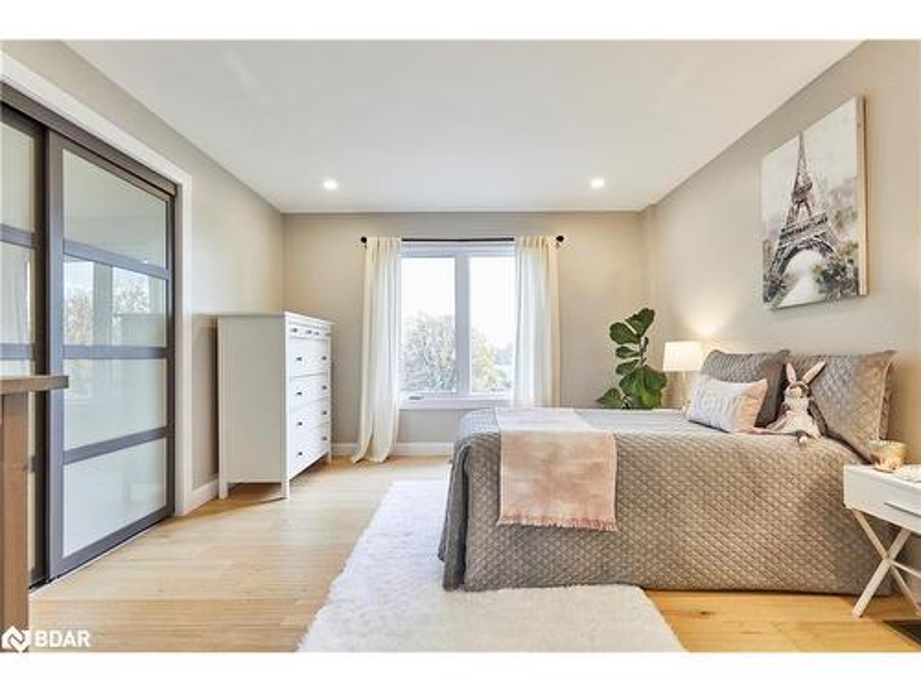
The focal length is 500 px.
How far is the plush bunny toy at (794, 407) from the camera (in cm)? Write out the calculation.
Edges: (789, 362), (789, 435)
Real size ≈ 32.5 cm
Size in the image = 435 - 362 = 73 px
Distance from the camera = focal length · real size / size in the image = 500 · 32.5 / 73 = 222.6 cm
